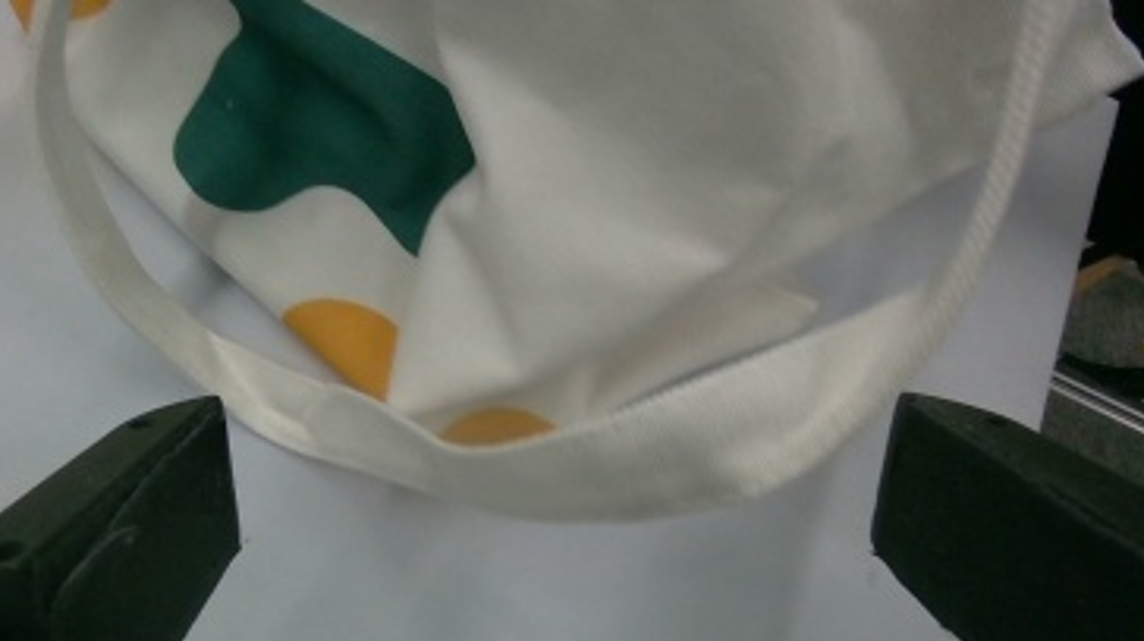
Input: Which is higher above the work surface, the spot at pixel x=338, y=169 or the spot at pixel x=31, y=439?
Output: It's the spot at pixel x=338, y=169.
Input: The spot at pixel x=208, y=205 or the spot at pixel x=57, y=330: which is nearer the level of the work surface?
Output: It's the spot at pixel x=57, y=330.
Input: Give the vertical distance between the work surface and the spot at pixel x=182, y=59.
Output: It's 1.6 in up.
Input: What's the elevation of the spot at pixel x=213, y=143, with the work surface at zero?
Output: It's 1.3 in up.
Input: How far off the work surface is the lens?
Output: The camera is at 7.8 in.
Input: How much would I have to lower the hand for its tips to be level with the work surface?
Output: The tips are 3.9 in up.
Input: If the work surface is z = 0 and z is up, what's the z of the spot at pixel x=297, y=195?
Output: Its height is 1.3 in.
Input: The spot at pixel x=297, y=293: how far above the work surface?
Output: It's 0.8 in up.
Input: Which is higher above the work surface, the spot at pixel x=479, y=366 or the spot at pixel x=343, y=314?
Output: The spot at pixel x=479, y=366 is higher.
